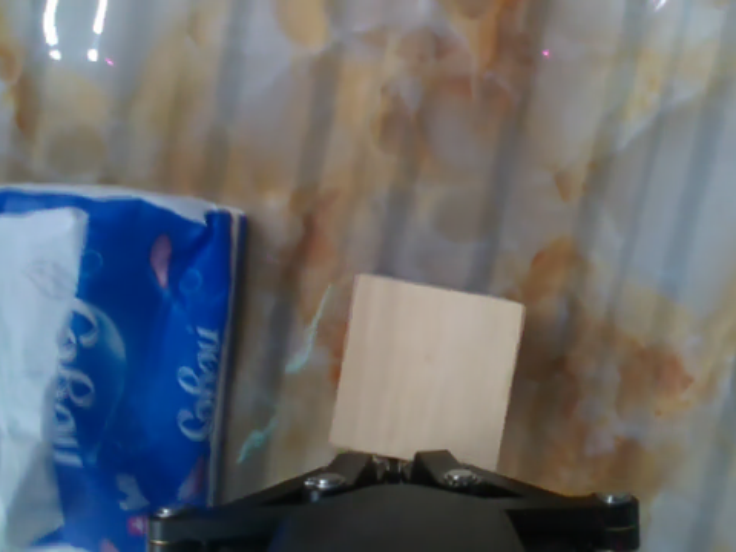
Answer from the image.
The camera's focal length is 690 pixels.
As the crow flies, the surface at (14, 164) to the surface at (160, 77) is 72 millimeters.
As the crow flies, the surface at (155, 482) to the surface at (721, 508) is 240 millimeters.
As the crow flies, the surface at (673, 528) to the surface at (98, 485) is 239 millimeters.
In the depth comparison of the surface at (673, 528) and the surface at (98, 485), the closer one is the surface at (98, 485).
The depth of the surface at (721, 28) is 278 millimeters.
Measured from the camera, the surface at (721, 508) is 300 millimeters away.
